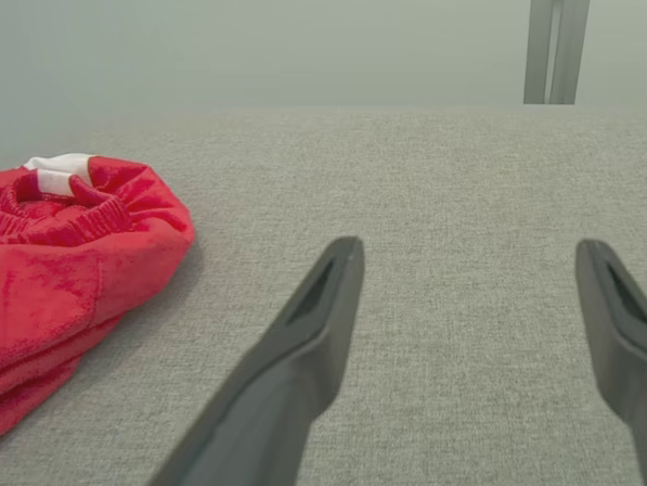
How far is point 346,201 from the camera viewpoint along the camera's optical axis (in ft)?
1.09

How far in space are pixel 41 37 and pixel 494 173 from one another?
760mm

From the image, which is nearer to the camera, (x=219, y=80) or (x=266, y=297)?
(x=266, y=297)

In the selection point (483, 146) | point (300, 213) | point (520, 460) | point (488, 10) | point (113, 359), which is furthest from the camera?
point (488, 10)

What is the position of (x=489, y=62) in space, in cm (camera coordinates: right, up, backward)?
(23.9, 26.7, -73.6)

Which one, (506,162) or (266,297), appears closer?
(266,297)

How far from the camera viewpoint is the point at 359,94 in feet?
2.64

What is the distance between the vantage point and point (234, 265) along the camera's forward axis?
0.30 metres

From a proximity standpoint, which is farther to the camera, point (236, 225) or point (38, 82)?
point (38, 82)

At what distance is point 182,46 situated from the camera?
2.671ft

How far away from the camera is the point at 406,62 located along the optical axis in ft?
2.50

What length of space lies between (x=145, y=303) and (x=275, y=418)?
0.23m

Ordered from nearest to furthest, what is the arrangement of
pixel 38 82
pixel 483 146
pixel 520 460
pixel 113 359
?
pixel 520 460 < pixel 113 359 < pixel 483 146 < pixel 38 82

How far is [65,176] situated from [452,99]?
57.9 centimetres

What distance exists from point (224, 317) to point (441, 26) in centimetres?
60.3

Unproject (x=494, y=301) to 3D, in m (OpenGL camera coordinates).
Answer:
(0.082, -0.028, -0.246)

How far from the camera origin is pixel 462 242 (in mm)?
284

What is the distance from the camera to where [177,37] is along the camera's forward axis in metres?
0.81

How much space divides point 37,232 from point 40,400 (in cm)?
7.4

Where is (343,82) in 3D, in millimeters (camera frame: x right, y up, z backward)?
(30, 240, -799)

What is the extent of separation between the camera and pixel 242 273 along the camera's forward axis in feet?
0.96

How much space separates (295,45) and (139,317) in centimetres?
59.5

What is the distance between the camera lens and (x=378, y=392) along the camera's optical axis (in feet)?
0.73
